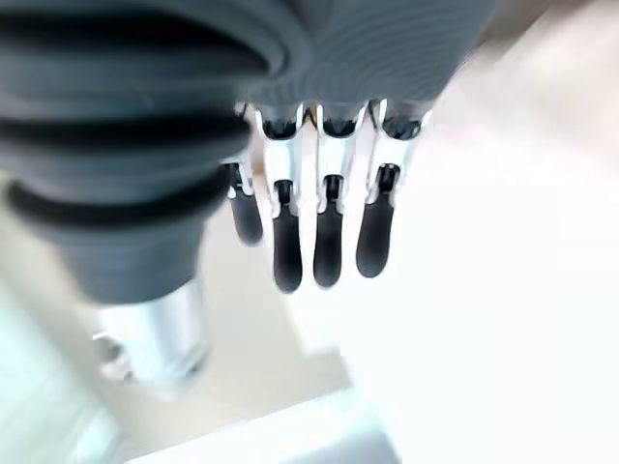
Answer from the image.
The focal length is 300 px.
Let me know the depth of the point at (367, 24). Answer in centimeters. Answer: 5.6 cm.
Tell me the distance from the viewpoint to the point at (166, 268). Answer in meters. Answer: 0.079 m.
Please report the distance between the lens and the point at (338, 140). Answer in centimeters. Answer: 11.8 cm.
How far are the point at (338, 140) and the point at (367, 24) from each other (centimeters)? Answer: 6.2 cm.
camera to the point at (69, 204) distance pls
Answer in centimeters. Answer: 6.2 cm.
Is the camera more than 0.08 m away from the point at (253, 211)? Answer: Yes.
